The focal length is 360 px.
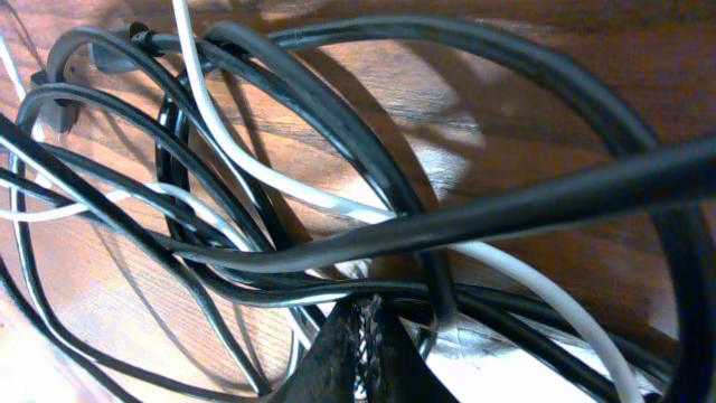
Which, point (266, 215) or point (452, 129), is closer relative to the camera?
point (452, 129)

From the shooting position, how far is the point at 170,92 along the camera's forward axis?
3.79 inches

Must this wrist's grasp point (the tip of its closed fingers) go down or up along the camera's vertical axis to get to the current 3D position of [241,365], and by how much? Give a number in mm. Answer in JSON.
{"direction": "down", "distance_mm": 35}

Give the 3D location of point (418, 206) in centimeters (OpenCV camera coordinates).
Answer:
(1.3, 0.1, 7.5)

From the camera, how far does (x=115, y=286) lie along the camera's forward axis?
20.5cm

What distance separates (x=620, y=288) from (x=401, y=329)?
42 millimetres

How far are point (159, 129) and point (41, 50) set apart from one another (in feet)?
0.297

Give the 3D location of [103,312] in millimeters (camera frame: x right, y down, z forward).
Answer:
(-163, 73, 233)

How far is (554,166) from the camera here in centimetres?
6.5

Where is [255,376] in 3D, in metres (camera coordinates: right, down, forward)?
(-0.042, 0.075, 0.153)

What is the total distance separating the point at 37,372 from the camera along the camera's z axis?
340mm

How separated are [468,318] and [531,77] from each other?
0.055m

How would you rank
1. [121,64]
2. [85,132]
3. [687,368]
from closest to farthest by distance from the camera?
[687,368], [121,64], [85,132]

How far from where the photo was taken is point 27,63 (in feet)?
0.507

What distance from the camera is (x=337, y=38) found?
7.7cm

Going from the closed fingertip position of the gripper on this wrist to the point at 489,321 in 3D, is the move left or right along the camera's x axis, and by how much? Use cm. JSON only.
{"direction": "right", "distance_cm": 3.0}

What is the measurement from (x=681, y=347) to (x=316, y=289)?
0.076 meters

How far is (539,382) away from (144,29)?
5.45 inches

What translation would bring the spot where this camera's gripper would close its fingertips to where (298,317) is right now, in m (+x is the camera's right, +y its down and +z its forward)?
(-0.018, 0.003, 0.022)

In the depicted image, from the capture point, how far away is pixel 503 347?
8.5cm

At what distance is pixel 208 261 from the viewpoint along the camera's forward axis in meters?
0.101

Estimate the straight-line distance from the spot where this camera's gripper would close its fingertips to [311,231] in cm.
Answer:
3.0

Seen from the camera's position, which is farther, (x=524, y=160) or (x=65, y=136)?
(x=65, y=136)

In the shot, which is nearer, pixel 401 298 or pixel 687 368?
pixel 687 368

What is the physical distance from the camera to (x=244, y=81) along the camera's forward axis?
9.6cm

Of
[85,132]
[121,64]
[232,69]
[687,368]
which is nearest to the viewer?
[687,368]

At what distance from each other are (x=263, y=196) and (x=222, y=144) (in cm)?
1.9
